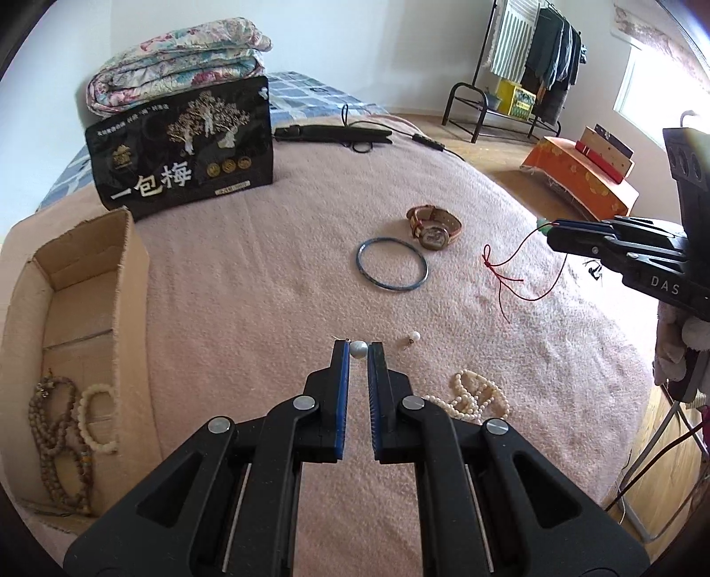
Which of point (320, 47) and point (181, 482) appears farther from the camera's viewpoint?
point (320, 47)

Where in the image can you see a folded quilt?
(177, 58)

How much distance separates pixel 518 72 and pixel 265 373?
238.2 centimetres

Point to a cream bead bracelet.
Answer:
(95, 420)

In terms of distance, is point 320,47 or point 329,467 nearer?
point 329,467

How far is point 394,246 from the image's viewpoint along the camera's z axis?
28.1cm

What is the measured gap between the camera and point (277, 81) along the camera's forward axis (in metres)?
0.937

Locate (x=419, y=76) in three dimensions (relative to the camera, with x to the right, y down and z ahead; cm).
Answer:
(46.5, -149.5, 156.1)

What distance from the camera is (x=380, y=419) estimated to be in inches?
2.94

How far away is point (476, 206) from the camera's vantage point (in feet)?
1.185

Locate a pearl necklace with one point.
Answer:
[477,395]

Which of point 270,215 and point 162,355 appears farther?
point 270,215

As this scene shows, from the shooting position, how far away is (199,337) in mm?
186

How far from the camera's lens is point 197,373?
0.551ft

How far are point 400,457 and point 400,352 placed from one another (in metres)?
0.141

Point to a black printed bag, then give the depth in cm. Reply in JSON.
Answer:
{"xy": [182, 147], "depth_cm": 24.1}

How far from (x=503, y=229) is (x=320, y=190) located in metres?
0.255

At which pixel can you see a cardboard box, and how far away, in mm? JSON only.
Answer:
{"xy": [128, 275], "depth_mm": 152}

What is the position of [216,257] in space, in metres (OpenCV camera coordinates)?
(-0.135, -0.022, 0.241)

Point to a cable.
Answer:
(427, 141)

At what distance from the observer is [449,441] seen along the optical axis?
0.060 m

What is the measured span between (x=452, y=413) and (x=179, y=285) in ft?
0.825

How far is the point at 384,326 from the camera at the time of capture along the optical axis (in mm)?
218
